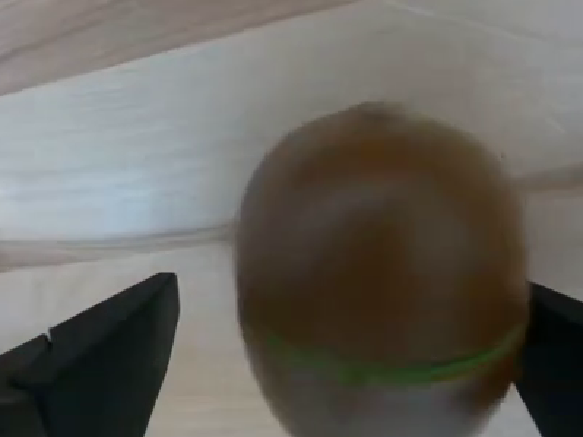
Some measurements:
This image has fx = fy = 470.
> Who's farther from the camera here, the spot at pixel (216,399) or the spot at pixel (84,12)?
the spot at pixel (216,399)
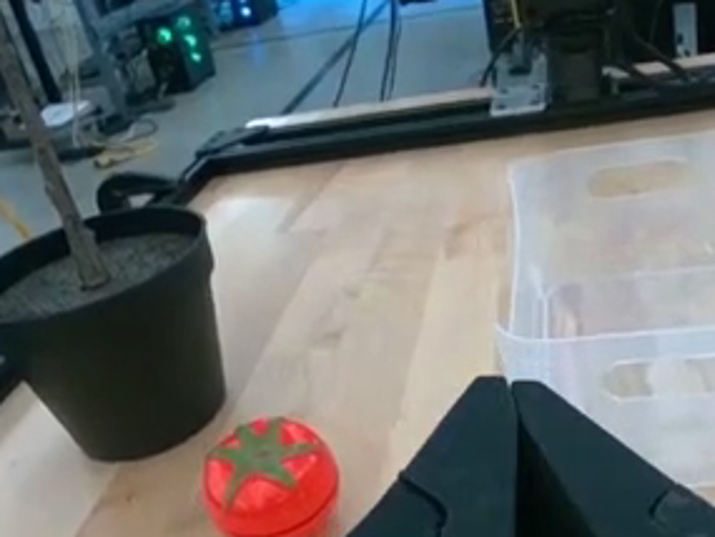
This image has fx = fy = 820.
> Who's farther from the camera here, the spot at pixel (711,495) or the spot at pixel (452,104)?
the spot at pixel (452,104)
